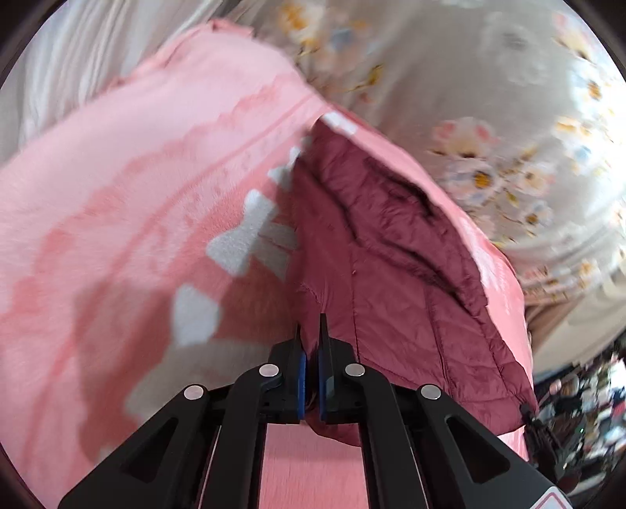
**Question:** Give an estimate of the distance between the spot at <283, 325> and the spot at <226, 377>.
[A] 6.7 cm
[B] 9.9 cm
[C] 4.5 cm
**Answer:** [A]

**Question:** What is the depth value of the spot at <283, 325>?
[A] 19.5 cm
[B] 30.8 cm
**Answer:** [A]

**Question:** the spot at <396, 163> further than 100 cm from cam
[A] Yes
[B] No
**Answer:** [B]

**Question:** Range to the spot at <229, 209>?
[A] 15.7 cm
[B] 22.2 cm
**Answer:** [B]

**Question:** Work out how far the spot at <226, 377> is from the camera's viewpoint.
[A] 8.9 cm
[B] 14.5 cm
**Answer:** [B]

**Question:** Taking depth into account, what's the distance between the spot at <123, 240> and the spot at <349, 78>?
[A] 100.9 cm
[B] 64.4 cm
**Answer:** [B]

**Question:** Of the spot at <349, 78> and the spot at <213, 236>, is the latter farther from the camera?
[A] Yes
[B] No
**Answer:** [B]

